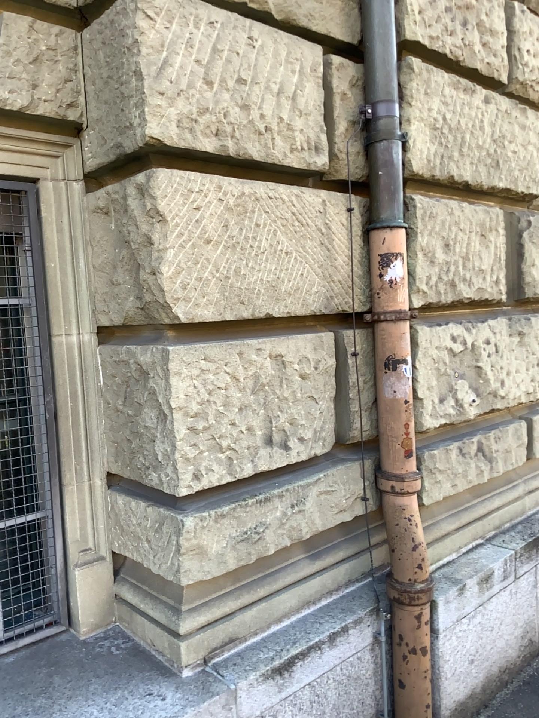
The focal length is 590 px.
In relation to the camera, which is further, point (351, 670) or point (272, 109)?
point (351, 670)

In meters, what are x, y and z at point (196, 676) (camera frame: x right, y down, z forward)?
(-0.21, 0.97, 1.77)

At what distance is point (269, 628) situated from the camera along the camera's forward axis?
200cm

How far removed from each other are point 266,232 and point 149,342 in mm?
528

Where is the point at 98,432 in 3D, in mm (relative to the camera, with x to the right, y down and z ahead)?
(-584, 278, 2035)

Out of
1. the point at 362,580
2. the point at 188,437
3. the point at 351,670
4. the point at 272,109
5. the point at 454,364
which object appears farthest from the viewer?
the point at 454,364

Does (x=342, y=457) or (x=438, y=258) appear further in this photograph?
(x=438, y=258)

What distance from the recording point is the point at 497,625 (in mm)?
2512

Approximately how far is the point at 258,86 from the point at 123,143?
48 cm

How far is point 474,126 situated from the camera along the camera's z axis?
2582 millimetres

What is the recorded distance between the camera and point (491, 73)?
271cm

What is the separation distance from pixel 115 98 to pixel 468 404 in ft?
6.01

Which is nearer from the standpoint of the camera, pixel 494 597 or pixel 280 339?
pixel 280 339

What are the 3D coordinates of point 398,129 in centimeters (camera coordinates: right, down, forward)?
(49, -84, 225)

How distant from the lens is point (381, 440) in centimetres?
226

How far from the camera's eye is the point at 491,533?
8.63 ft

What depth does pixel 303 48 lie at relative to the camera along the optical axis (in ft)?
6.76

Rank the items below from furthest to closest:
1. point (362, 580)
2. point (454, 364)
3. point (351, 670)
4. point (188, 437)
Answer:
point (454, 364)
point (362, 580)
point (351, 670)
point (188, 437)

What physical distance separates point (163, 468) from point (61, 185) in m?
0.99

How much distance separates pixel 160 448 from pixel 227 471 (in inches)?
8.8

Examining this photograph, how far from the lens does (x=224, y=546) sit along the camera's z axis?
5.97 ft

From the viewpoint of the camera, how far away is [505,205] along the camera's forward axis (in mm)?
2807

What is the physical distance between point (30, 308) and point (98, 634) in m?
1.13
